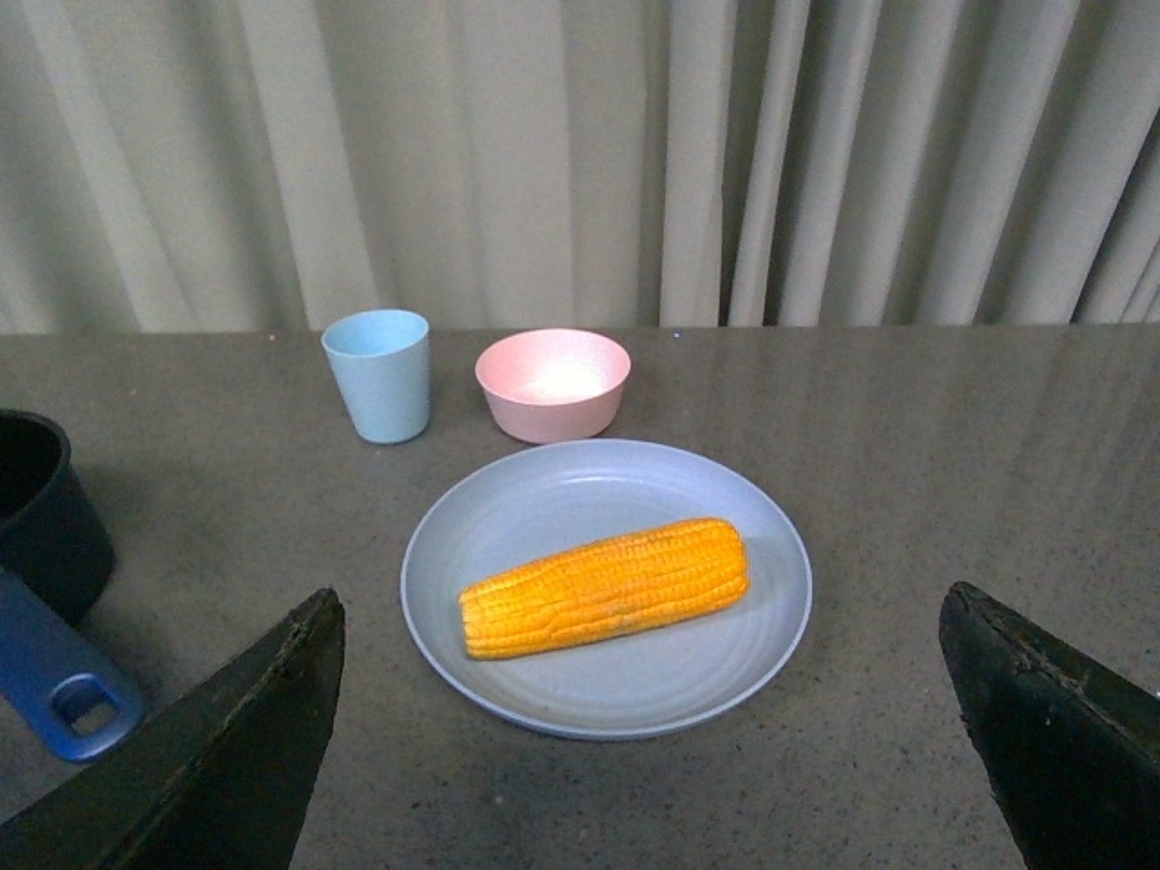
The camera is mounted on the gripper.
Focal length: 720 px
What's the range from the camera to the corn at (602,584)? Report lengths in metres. 0.362 m or so.
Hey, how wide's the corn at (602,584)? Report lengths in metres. roughly 0.050 m
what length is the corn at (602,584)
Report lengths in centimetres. Roughly 15.0 cm.
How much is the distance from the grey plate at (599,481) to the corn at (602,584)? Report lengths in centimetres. That's roughly 13.6 cm.
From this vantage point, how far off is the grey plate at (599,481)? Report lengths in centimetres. The grey plate at (599,481) sits about 49.0 cm away.
